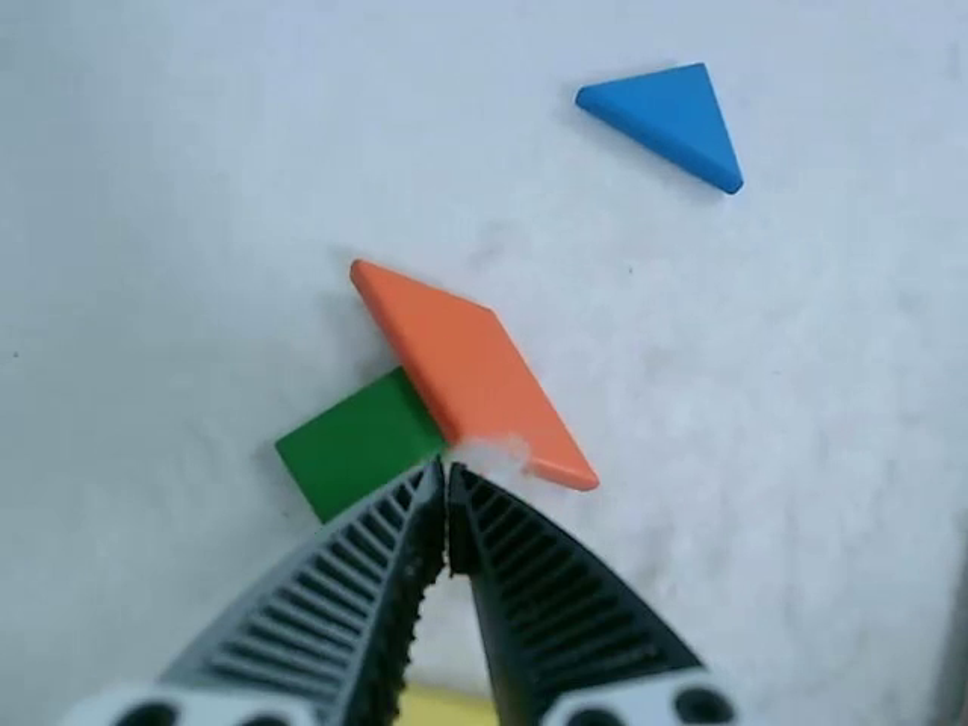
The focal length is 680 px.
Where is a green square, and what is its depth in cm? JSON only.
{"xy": [356, 446], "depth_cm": 15.0}
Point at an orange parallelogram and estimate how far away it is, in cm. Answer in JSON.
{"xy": [469, 369], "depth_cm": 15.0}
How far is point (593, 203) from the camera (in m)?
0.17
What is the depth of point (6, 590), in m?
0.15
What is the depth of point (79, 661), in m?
0.15
